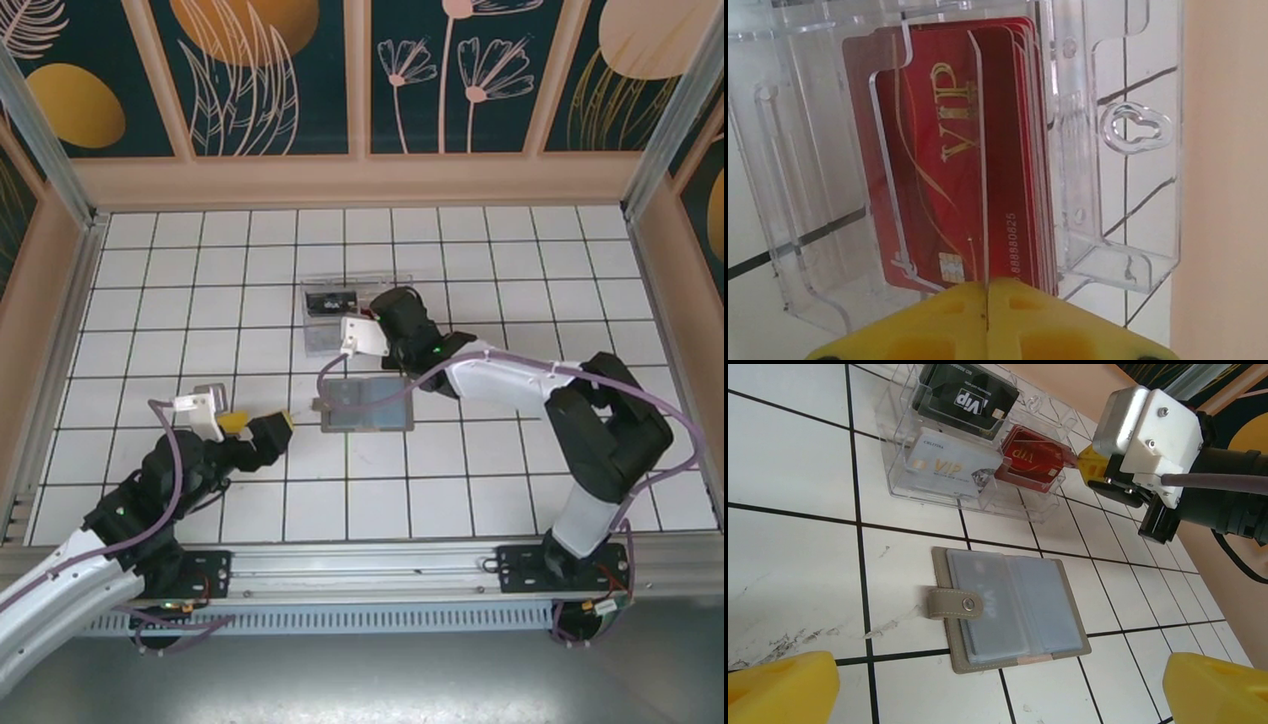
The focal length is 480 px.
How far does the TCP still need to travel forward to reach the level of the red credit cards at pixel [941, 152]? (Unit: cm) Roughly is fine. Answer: ~5cm
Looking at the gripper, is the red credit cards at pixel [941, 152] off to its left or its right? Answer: Left
